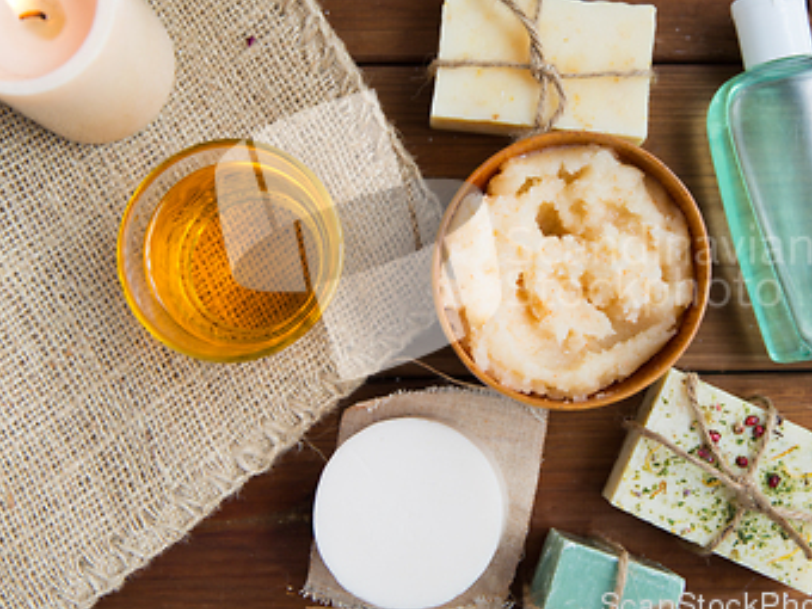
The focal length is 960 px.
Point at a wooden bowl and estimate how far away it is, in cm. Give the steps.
Pixel: (698, 266)
Edge pixels: (526, 139), (648, 385)
Size in pixels = sqrt((648 - 526)^2 + (385 - 139)^2) = 275 px
Physical size: about 10.0 cm
Depth = focal length * physical size / size in pixels = 960 * 10.0 / 275 = 34.9 cm
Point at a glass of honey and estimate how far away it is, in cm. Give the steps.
Pixel: (230, 251)
Edge pixels: (125, 292), (335, 208)
Size in pixels = sqrt((335 - 125)^2 + (292 - 208)^2) = 226 px
Physical size: about 8.5 cm
Depth = focal length * physical size / size in pixels = 960 * 8.5 / 226 = 36.1 cm
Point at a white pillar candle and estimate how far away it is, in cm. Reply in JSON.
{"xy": [48, 25], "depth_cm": 32.2}
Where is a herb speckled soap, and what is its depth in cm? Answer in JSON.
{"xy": [712, 505], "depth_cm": 38.7}
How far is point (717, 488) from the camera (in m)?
0.386
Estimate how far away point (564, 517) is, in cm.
40.8
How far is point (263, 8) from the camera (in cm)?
38.4
